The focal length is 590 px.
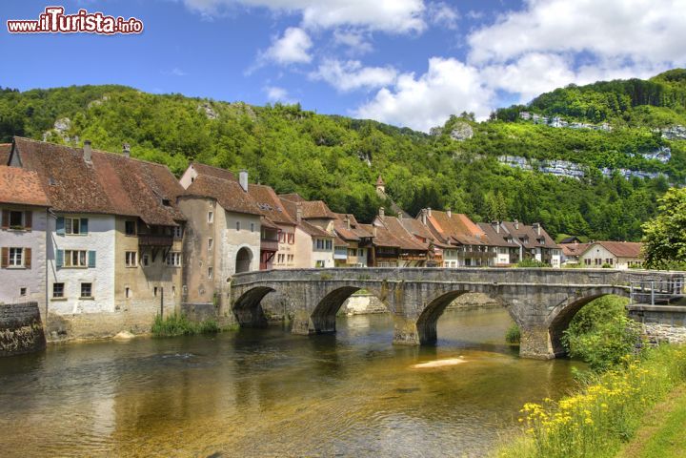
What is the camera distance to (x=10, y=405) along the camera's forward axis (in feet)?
84.1

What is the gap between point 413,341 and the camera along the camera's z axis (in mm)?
40438

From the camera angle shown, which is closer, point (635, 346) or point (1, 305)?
point (635, 346)

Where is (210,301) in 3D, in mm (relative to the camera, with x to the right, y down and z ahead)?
(-11124, 6100, 49031)

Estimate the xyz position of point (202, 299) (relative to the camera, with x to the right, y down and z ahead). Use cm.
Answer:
(-1173, 585, 4891)

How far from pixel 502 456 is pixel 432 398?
12.1m

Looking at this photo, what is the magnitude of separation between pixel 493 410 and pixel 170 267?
31663 millimetres

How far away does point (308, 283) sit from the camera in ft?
152

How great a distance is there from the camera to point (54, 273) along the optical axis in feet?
133

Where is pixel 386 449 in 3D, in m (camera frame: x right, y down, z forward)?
(1.50, 7.65, 20.31)

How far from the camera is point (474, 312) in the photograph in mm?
66438

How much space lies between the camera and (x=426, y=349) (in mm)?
39156

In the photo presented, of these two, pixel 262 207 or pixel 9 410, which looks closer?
pixel 9 410

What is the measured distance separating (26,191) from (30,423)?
20665 mm

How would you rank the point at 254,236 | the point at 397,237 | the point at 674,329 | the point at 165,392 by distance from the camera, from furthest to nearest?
the point at 397,237 → the point at 254,236 → the point at 165,392 → the point at 674,329

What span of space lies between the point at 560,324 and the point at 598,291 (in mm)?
4316

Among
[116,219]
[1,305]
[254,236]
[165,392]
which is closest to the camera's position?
[165,392]

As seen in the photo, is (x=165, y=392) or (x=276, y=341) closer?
(x=165, y=392)

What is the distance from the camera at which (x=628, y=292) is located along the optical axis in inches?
1183

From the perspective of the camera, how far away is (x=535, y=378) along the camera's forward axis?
2991 cm

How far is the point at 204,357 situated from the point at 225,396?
33.1 feet

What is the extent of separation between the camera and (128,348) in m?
39.5

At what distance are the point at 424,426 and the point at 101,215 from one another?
3033 centimetres
